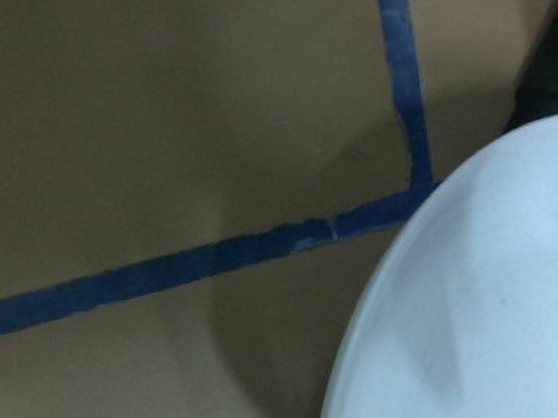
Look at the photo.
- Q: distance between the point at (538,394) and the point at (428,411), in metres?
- Roughly 0.041 metres.
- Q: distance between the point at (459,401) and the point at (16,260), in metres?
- Roughly 0.130 metres.
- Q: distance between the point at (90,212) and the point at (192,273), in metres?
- Roughly 0.032 metres.
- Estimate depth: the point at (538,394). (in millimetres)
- Roughly 203 millimetres.
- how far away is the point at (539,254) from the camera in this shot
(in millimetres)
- Roughly 194 millimetres.
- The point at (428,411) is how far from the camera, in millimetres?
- Roughly 187 millimetres.
